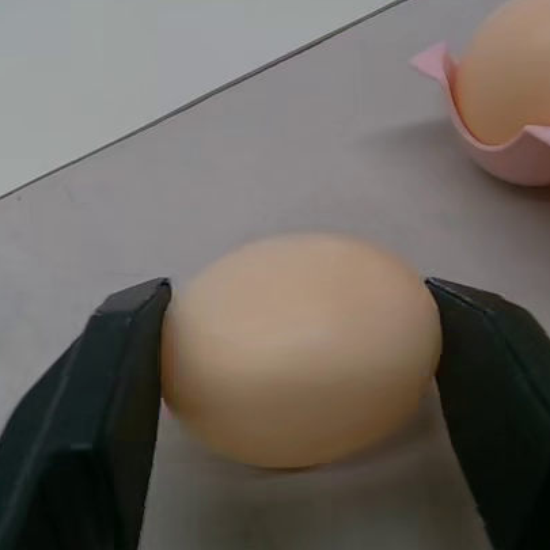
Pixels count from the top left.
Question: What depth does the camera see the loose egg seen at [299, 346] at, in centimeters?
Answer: 8 centimetres

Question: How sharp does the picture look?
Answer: It looks rather soft and slightly blurry, with little fine detail.

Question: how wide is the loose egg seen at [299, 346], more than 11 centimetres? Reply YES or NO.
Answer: NO

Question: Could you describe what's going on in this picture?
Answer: A gripper with two dark fingers has a light brown egg between its tips, above a plain greyish surface. Another egg sits in a pink holder at the upper right, and a paler area lies beyond a thin dark line at the upper left.

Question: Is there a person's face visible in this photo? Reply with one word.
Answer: No

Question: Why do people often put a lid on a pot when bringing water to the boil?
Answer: A lid traps heat and steam, so the water boils sooner.

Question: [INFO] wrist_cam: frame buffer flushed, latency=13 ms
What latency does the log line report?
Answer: The log line reports a latency of 13 ms.

